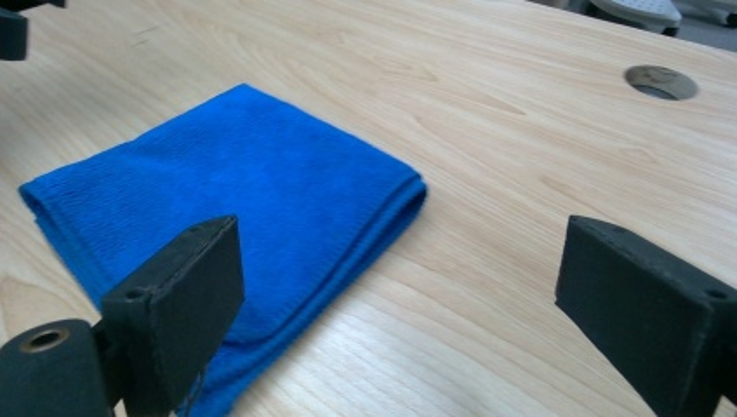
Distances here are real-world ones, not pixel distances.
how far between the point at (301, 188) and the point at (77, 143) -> 17.4 centimetres.
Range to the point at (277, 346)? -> 15.0 centimetres.
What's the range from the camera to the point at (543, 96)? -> 27.6 centimetres.
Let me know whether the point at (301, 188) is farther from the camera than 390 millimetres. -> No.
